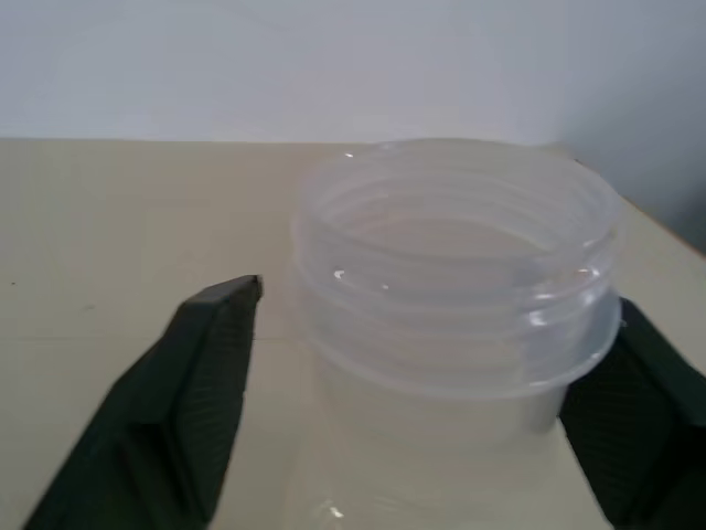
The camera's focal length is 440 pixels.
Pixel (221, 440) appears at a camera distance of 74 mm.
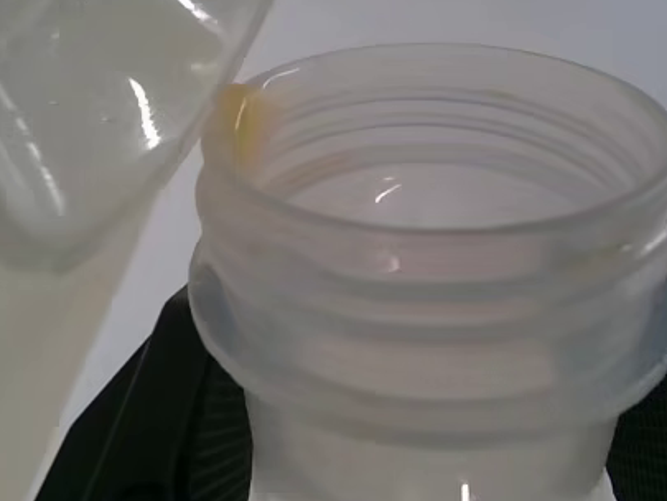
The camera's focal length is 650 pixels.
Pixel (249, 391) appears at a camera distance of 72 mm.
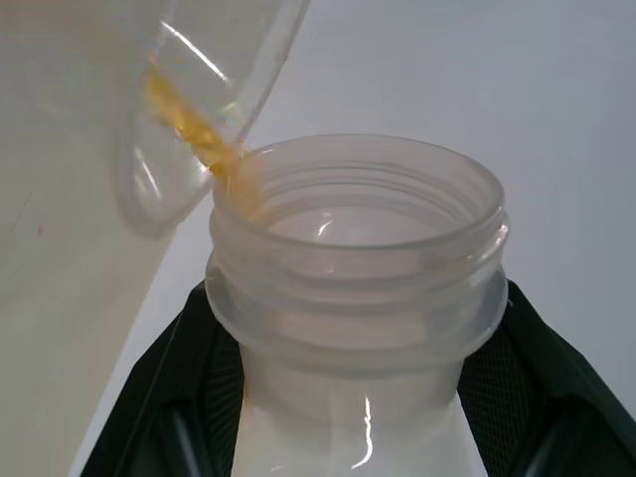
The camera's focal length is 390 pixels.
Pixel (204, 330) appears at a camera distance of 66 mm.
